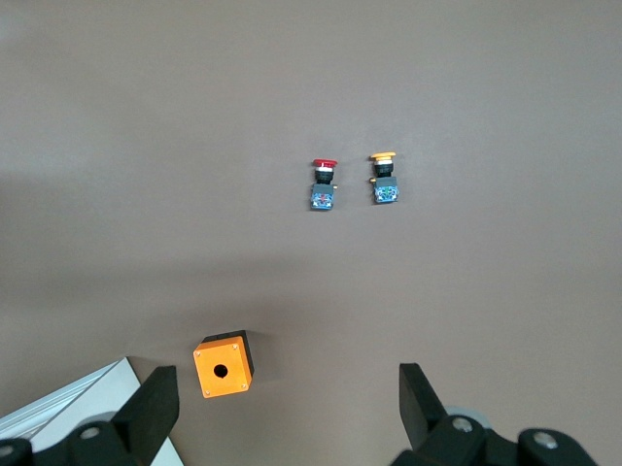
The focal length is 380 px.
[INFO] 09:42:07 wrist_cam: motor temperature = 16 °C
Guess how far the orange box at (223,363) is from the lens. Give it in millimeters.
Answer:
572
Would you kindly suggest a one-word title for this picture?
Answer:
Components
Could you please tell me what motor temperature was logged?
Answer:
16 °C
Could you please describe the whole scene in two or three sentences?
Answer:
A plain greyish surface holds two small components with coloured caps, one red and one yellow, each with a blue part at its base. Nearer the camera is an orange block with a dark round hole and a black side, next to part of a white object in the lower left. Black gripper parts reach in from the bottom corners.
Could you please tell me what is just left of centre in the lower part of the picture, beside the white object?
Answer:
An orange block with a round hole
